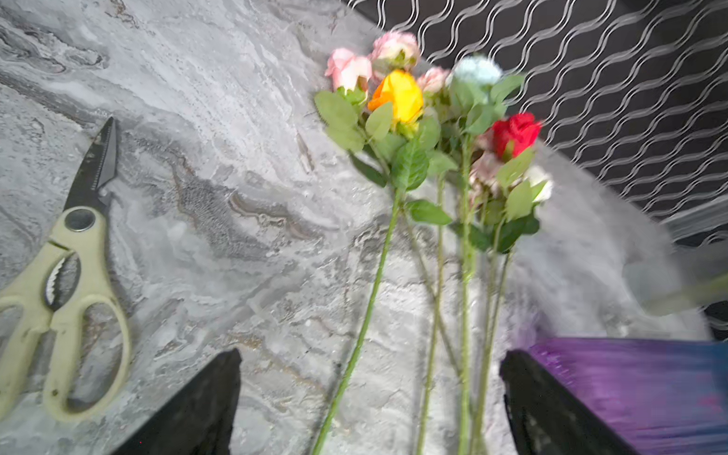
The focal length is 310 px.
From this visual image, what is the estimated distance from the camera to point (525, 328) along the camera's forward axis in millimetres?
379

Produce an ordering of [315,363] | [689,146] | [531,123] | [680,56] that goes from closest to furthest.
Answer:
[315,363] → [531,123] → [680,56] → [689,146]

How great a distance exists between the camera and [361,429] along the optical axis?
256 millimetres

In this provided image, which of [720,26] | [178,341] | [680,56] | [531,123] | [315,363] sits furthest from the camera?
[680,56]

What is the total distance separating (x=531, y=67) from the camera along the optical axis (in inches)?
21.01

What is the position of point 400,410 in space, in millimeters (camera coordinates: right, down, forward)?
(32, 143, 275)

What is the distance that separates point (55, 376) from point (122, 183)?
12.4cm

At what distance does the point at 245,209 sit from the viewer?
28.1 cm

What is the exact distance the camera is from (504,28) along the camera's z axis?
49.3cm

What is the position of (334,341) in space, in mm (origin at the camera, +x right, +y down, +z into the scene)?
(-25, 88, 272)

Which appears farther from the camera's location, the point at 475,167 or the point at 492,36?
the point at 492,36

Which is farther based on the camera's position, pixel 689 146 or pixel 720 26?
pixel 689 146

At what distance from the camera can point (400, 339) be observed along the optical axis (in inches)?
11.84

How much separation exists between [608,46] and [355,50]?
419 mm

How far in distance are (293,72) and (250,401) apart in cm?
31.9

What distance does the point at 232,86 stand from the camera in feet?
1.062

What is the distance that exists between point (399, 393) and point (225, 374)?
0.228 m

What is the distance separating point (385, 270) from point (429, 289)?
5.5 centimetres

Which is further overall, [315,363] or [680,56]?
[680,56]

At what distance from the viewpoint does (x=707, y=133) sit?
557mm

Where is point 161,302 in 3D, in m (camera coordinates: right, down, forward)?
(-0.141, 0.048, 0.229)

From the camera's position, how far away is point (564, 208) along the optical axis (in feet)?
1.755

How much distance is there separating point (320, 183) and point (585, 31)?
1.636ft
